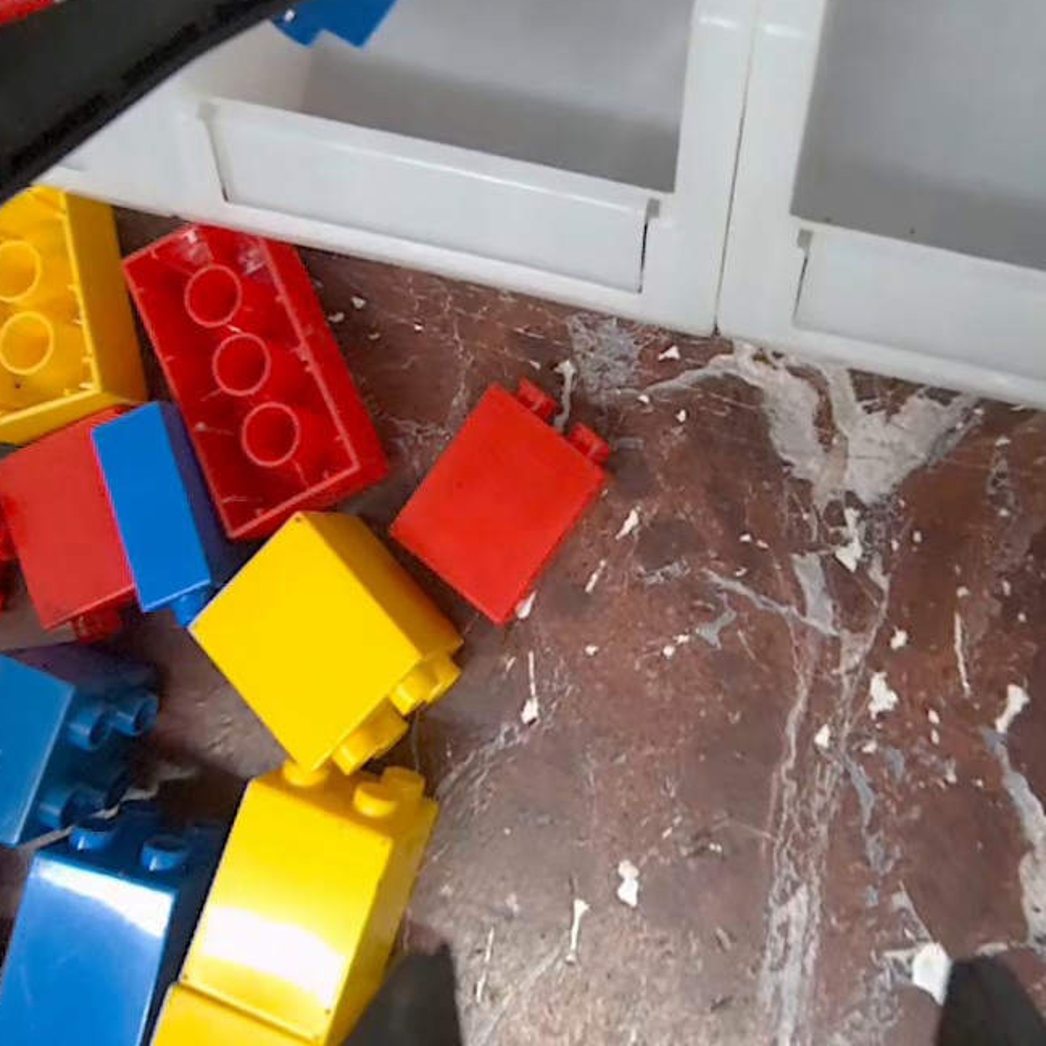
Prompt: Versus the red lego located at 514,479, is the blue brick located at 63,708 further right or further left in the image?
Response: left

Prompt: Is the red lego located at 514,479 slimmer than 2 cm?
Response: nope

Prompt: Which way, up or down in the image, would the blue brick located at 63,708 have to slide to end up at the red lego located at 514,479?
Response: up

